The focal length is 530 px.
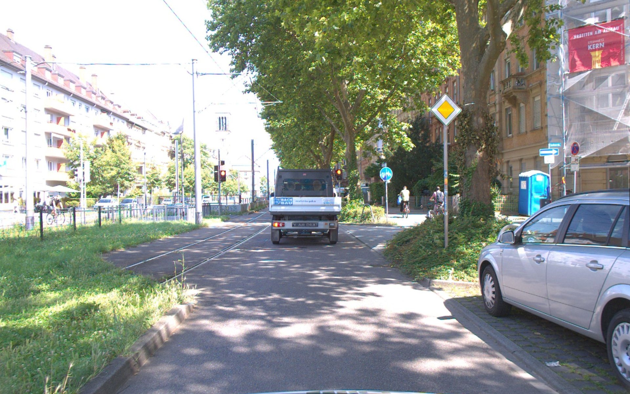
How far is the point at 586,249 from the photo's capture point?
187 inches

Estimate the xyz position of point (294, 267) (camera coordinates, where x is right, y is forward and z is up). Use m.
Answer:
(-0.54, 11.12, -1.47)

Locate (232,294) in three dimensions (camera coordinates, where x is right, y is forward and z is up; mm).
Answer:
(-1326, 8024, -1449)

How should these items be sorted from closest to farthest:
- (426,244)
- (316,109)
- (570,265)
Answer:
1. (570,265)
2. (426,244)
3. (316,109)

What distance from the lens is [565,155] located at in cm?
2679

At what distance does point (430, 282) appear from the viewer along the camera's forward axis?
8765 millimetres

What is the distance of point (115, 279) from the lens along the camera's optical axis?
8.76m

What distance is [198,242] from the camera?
17.5 meters

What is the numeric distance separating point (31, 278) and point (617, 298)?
8.70 meters

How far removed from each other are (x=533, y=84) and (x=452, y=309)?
101 ft

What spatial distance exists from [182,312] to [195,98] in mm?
20344

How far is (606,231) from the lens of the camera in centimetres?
451

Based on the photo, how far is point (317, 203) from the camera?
15.0 metres

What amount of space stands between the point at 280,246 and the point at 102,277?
686cm

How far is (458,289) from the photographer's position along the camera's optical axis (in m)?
8.23

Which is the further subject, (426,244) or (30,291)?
(426,244)

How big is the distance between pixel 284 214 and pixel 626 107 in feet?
61.9

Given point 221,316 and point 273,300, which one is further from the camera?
point 273,300

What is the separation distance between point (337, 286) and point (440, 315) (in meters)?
2.46

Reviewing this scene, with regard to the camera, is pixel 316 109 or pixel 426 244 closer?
pixel 426 244

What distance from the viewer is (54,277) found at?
9.21 m

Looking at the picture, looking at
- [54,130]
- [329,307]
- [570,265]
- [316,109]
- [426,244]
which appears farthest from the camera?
[54,130]

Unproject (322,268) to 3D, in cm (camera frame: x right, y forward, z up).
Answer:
(4, 1096, -147)
